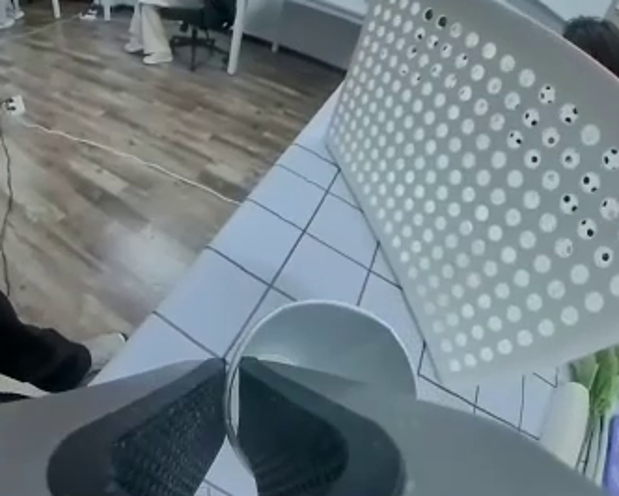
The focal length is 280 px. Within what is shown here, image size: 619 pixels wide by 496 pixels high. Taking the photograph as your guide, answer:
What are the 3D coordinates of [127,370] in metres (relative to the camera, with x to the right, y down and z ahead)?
(-0.111, 0.082, 0.149)

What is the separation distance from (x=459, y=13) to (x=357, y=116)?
0.489 ft

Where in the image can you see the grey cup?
[329, 329]

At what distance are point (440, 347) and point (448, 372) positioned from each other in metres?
0.020

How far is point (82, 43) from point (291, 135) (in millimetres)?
2243

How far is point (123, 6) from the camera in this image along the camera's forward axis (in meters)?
2.290

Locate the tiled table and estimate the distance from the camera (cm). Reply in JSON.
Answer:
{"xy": [275, 222], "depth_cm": 25.8}

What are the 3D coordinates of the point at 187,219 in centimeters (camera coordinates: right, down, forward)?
(-51.9, -12.1, 112.3)

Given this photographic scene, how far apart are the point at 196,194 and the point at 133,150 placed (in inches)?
18.36

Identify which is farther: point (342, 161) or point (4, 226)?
point (4, 226)

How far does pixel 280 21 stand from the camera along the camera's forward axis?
7.696 feet

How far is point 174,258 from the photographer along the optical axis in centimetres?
100.6

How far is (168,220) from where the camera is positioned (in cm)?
108.4

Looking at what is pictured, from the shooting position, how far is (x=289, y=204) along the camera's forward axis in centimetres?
27.9

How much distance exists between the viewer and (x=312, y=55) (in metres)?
2.573

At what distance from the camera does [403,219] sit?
25.9cm

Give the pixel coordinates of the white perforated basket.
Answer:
(526, 178)

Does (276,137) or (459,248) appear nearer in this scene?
(459,248)

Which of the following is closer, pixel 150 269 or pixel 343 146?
pixel 343 146

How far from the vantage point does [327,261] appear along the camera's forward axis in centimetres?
25.6
